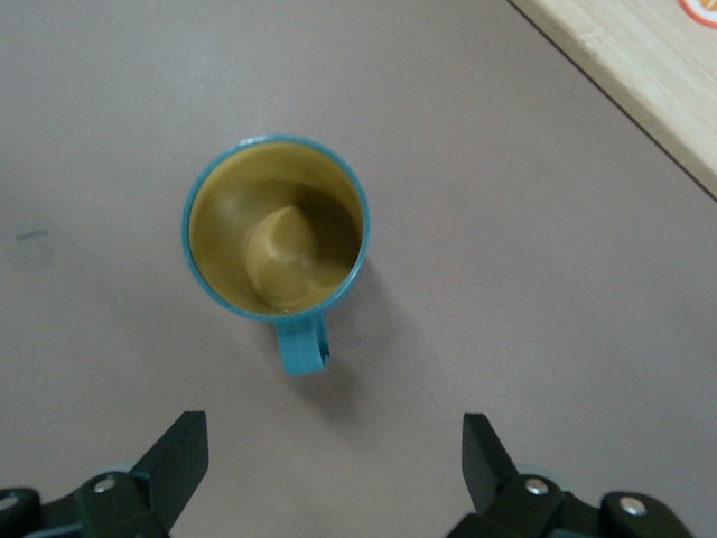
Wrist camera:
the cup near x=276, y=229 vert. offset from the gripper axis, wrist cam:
8 cm up
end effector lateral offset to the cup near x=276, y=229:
5 cm left
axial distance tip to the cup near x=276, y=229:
12 cm
